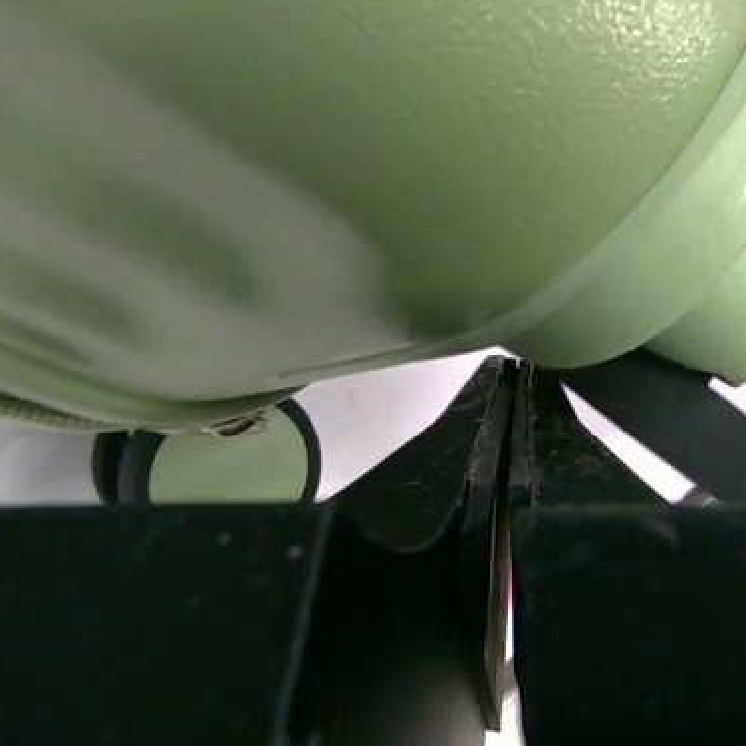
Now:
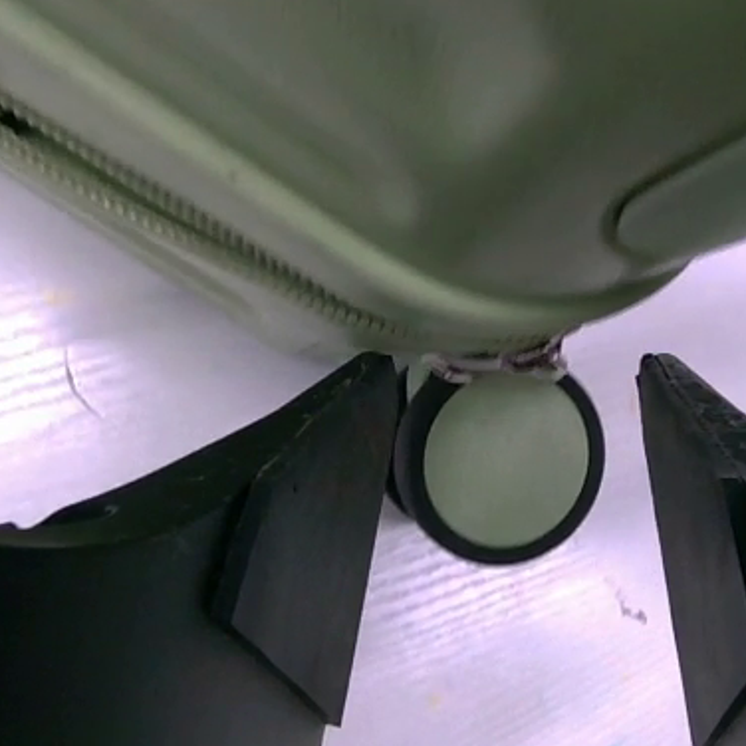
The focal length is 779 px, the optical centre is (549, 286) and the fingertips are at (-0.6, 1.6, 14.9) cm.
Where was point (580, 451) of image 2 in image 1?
[302, 454]
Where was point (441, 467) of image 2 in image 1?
[168, 468]
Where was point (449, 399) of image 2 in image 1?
[164, 440]
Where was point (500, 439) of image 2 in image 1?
[229, 452]
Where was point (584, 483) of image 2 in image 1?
[307, 472]
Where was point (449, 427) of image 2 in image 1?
[173, 452]
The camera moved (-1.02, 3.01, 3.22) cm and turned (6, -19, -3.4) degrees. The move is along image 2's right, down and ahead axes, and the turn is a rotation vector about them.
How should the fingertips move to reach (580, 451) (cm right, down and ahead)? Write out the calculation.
Match in image 1: (302, 454)
Lens distortion: small
Corrected for the turn = (302, 454) rotated by (-6, 19, 3.4) degrees = (554, 524)
Parallax in y = 524 - 451 = 73 px
Pixels from centre = 524 - 286 = 238 px
Depth = (focal length · move down - pixels from centre · move ahead) / parallax = (779 · 3.01 - 238 · 3.22) / 73 = (2344.79 - 766.36) / 73 = 1578.43 / 73 = 21.6 cm
Right of the camera = (x - centre x) · depth / focal length = (580 - 549) · 21.6 / 779 = 0.9 cm
Down from the camera = (y - centre y) · depth / focal length = (451 - 286) · 21.6 / 779 = 4.6 cm
From the fingertips = (right, down, depth) - fingertips = (0.9, 4.6, 21.6) - (-0.6, 1.6, 14.9) = (1.5, 3.0, 6.7) cm
Between the fingers? no
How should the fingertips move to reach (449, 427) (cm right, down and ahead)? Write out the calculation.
Match in image 1: (173, 452)
Lens distortion: small
Corrected for the turn = (173, 452) rotated by (-6, 19, 3.4) degrees = (441, 506)
Parallax in y = 506 - 427 = 79 px
Pixels from centre = 506 - 286 = 220 px
Depth = (focal length · move down - pixels from centre · move ahead) / parallax = (779 · 3.01 - 220 · 3.22) / 79 = (2344.79 - 708.4) / 79 = 1636.39 / 79 = 20.7 cm
Right of the camera = (x - centre x) · depth / focal length = (449 - 549) · 20.7 / 779 = -2.7 cm
Down from the camera = (y - centre y) · depth / focal length = (427 - 286) · 20.7 / 779 = 3.7 cm
From the fingertips = (right, down, depth) - fingertips = (-2.7, 3.7, 20.7) - (-0.6, 1.6, 14.9) = (-2.1, 2.1, 5.8) cm
Between the fingers? no
